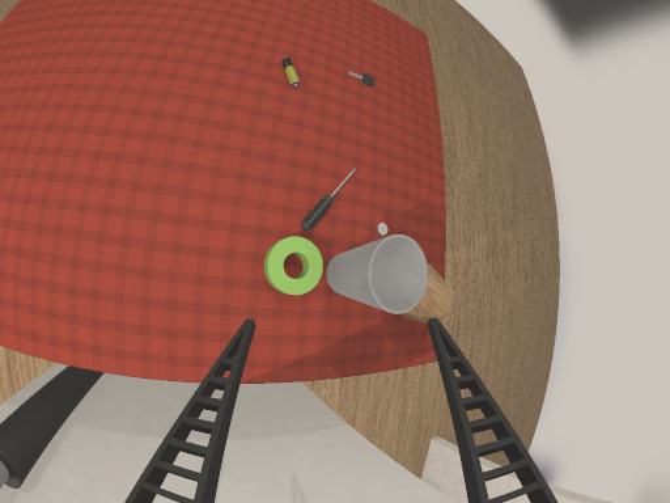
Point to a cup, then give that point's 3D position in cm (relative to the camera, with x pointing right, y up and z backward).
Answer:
(389, 274), at (6.8, -2.9, -33.4)

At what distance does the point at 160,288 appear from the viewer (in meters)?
0.257

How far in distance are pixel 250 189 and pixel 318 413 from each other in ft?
2.402

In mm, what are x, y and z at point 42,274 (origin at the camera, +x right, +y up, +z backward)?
(-343, -27, -181)

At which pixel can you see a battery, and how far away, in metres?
(291,72), 0.335 metres

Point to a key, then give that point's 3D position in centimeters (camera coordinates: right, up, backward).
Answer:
(365, 79), at (5.5, 30.9, -41.4)

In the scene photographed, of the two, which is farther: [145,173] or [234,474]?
[234,474]

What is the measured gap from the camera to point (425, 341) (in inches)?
17.24

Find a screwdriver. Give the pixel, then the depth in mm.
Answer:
(321, 208), 342 mm

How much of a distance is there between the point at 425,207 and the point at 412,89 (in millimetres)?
260

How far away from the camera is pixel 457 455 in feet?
4.655

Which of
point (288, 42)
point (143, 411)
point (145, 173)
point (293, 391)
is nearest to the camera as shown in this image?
point (145, 173)

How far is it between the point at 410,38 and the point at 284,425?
3.546 ft

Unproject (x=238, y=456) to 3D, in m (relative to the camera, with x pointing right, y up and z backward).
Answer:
(-0.219, -0.465, -0.462)

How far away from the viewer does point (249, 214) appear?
313 mm

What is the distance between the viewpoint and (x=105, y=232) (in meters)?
0.228

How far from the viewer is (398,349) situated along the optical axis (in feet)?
1.336

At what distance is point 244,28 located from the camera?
1.031ft

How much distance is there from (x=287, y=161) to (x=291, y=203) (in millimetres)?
58

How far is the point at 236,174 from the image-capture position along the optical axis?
12.11 inches

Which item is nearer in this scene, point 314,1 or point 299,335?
point 299,335
